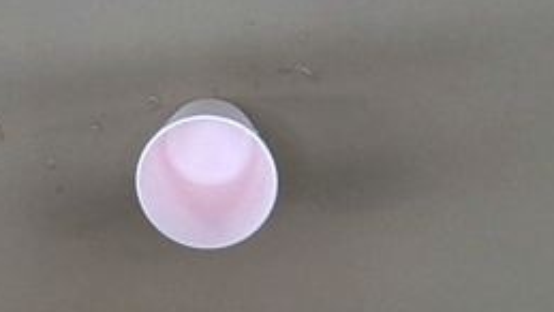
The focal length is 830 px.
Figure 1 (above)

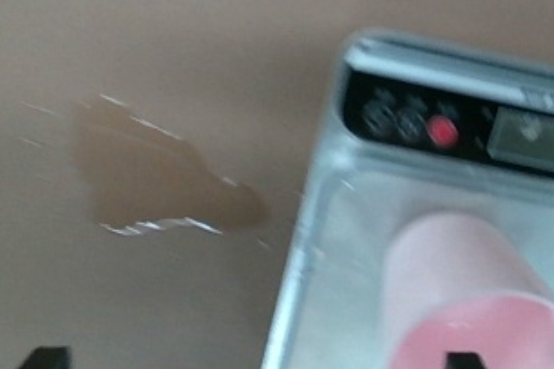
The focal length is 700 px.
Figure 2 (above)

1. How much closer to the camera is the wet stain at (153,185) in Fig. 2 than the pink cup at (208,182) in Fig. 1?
182 millimetres
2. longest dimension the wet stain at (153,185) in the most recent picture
88 millimetres
